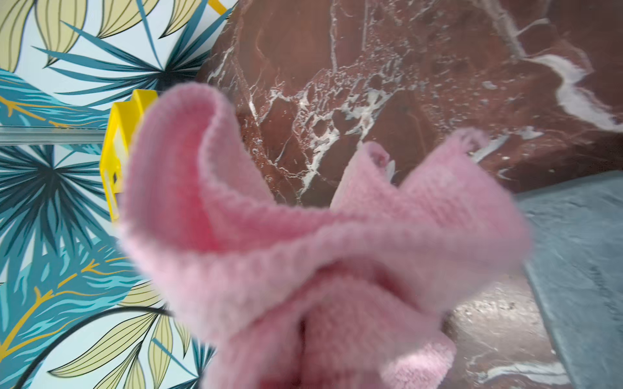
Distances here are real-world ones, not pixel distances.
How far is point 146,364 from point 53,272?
0.334m

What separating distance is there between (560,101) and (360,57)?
0.173 meters

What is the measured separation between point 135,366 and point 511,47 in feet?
3.123

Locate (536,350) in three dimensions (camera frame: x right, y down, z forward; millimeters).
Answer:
(198, 128, 188)

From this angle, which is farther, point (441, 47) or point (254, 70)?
point (254, 70)

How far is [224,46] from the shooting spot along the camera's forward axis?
0.420m

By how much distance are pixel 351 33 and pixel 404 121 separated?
0.378 feet

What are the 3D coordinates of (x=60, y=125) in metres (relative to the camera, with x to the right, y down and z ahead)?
(-0.651, -0.161, 0.576)

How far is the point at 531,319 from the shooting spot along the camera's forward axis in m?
0.187

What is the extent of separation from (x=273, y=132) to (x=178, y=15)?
0.881ft

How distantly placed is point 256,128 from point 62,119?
563 millimetres

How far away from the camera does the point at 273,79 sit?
34.7 centimetres

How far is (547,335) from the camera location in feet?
0.595

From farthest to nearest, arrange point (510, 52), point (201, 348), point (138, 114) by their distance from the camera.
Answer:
point (201, 348)
point (138, 114)
point (510, 52)

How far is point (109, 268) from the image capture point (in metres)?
0.602

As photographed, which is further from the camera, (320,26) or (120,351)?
(120,351)

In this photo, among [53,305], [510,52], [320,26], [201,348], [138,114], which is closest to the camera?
[510,52]

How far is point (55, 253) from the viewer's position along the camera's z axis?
0.535 m

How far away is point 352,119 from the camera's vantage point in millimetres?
268

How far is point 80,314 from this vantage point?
0.550 meters

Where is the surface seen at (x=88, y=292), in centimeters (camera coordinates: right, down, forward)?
(-56.7, 24.4, 56.5)

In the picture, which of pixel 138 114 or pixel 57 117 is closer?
pixel 138 114

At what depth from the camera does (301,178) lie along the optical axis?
0.339 metres
